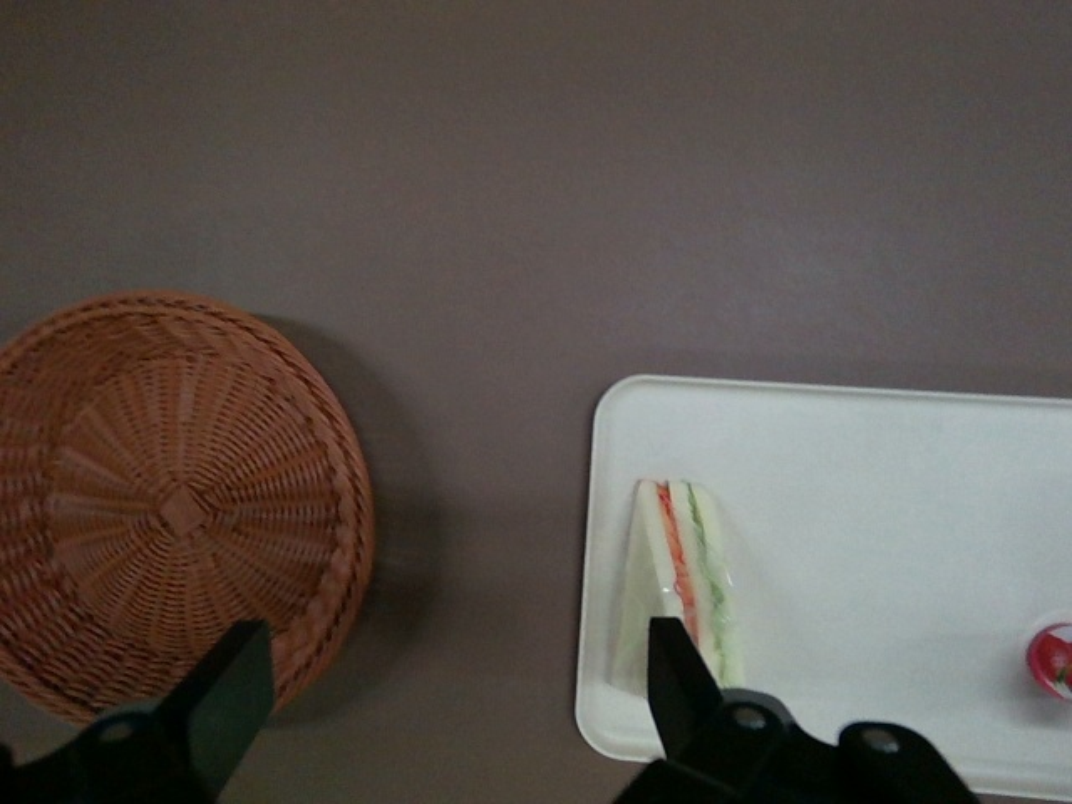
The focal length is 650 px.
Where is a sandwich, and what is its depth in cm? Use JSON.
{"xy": [675, 560], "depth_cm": 42.5}
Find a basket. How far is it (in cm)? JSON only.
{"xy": [185, 476], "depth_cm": 45.0}
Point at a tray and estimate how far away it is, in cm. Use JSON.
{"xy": [895, 523], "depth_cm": 43.2}
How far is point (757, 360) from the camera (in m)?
0.435
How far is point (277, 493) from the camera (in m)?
0.446
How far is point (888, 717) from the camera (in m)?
0.439
